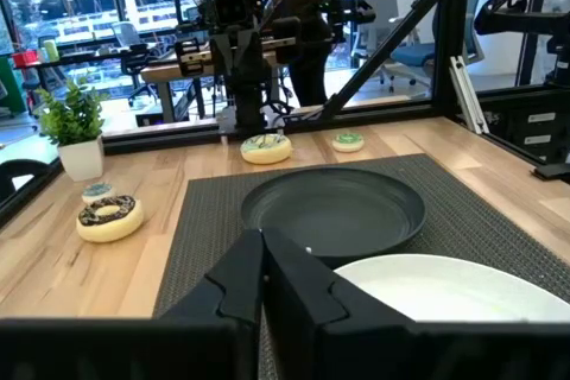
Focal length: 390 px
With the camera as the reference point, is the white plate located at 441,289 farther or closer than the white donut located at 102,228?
closer
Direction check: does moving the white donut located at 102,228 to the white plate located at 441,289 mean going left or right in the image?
right
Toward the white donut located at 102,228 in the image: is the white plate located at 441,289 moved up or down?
up
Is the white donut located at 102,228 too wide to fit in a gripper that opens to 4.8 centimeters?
yes
